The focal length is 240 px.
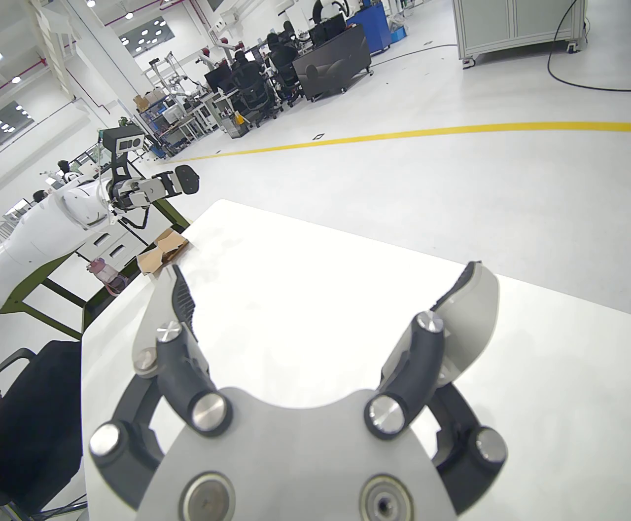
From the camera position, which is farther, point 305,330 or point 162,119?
point 162,119

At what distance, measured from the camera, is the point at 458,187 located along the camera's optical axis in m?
1.233

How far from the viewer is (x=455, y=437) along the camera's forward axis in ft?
0.212

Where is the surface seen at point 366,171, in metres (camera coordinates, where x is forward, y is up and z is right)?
(1.745, 0.564, 0.417)

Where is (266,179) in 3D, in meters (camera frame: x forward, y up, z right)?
(2.519, 0.731, -0.469)

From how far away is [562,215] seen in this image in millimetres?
871

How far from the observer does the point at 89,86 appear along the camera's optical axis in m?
5.286

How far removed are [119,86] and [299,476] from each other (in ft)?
25.273

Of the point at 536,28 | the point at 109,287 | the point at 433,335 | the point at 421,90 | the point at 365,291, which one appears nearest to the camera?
the point at 433,335

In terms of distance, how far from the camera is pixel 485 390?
203 mm

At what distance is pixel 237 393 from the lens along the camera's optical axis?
0.063 metres

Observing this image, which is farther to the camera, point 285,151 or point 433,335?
point 285,151

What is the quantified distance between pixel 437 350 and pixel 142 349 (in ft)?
0.308

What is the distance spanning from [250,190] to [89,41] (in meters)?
5.955

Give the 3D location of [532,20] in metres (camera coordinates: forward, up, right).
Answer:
(1.568, 1.781, 1.759)

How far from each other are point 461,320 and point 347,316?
0.848 ft

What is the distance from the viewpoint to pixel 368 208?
1453 millimetres

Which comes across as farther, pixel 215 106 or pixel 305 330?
pixel 215 106

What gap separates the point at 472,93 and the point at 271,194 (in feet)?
6.298

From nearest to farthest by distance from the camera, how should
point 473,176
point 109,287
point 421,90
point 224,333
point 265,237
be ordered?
point 224,333 < point 265,237 < point 109,287 < point 473,176 < point 421,90

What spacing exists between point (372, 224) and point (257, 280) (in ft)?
3.335

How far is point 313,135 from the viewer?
274.6 centimetres

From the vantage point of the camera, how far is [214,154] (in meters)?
4.197
